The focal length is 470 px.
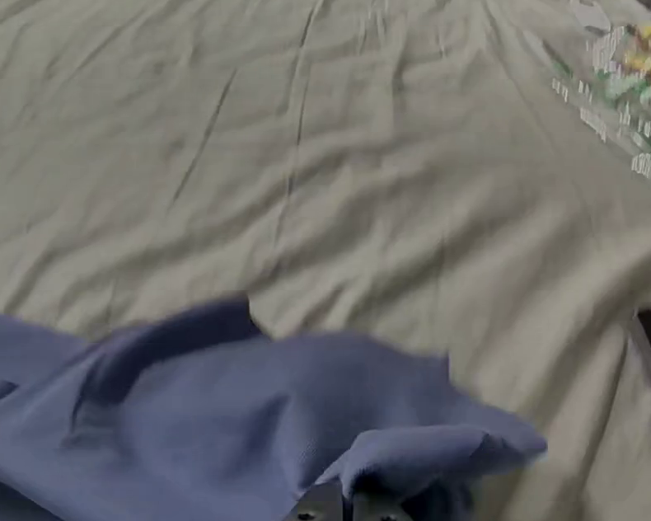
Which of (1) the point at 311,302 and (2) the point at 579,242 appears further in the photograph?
(2) the point at 579,242

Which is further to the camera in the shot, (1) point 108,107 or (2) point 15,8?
(2) point 15,8

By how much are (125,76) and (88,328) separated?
12.42 inches

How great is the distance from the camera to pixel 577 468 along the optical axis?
0.195 meters

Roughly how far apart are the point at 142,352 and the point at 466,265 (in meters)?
0.193

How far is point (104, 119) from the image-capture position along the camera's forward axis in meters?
0.393

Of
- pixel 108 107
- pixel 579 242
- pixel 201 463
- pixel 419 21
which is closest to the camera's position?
pixel 201 463

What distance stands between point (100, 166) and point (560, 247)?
0.351 m

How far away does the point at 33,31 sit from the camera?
58.2cm

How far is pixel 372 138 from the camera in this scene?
1.200 feet

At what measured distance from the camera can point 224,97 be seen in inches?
16.16

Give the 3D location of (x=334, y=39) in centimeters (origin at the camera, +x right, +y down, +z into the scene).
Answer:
(0.8, -24.8, 49.1)

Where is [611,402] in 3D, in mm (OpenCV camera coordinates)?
(157, 77, 217)

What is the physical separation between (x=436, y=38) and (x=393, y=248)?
0.343 meters

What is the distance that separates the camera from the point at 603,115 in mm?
397

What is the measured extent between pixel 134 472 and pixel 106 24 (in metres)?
0.624

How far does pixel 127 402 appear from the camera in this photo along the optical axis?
0.181m

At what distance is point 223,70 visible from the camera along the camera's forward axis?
446mm

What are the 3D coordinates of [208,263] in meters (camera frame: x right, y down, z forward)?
(-0.072, 0.001, 0.283)

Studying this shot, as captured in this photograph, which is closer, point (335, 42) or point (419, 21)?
point (335, 42)

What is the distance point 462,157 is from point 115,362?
284 millimetres

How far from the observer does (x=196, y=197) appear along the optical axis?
1.055 ft

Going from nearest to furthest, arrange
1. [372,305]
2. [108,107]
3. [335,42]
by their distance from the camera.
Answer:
[372,305]
[108,107]
[335,42]
